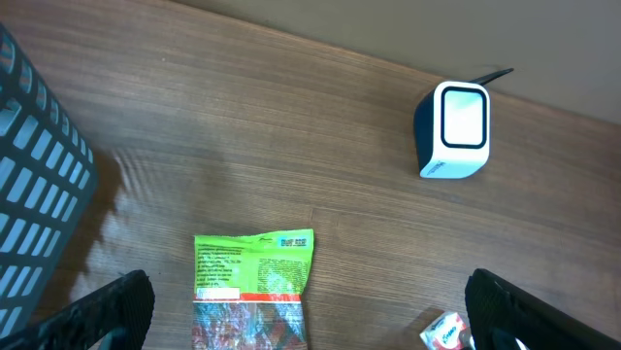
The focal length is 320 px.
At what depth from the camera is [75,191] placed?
0.324 meters

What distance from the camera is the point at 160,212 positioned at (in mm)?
390

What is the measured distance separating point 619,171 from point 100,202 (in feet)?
2.715

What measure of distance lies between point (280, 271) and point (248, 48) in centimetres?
34.5

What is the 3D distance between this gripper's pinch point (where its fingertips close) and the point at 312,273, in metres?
0.317

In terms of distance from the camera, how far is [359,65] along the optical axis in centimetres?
52.6

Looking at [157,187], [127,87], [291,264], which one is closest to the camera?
[291,264]

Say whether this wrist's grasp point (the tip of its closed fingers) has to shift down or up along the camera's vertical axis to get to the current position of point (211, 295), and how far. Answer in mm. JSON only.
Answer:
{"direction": "down", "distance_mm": 97}

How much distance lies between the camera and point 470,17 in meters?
0.439

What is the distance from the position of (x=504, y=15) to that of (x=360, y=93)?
219 mm

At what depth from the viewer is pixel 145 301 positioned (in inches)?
3.65

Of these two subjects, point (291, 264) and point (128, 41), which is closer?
point (291, 264)

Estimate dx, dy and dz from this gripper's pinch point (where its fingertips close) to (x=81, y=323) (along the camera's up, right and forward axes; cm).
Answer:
(0.1, -4.9, -2.7)

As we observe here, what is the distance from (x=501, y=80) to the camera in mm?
540

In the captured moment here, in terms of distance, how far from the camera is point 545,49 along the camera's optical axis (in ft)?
1.522

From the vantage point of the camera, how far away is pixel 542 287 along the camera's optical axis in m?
0.453

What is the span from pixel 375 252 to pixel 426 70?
13.13 inches

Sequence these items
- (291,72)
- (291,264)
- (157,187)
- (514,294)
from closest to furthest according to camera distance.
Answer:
(514,294), (291,264), (157,187), (291,72)

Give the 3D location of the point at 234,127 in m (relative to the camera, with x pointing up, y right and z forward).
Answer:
(0.068, -0.107, 0.447)

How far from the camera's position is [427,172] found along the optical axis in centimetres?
46.2

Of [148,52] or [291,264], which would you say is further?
[148,52]

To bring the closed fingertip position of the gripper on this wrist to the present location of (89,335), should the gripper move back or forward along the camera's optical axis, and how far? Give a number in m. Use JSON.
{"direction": "back", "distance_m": 0.025}

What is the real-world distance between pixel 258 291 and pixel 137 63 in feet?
1.191

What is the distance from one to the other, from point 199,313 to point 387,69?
45.9 centimetres

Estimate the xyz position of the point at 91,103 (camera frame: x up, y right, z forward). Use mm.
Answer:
(98, -294, 421)

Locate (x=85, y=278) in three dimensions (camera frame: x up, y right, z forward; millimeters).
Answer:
(-115, -252, 351)

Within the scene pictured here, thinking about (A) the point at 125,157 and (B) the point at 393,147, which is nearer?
(A) the point at 125,157
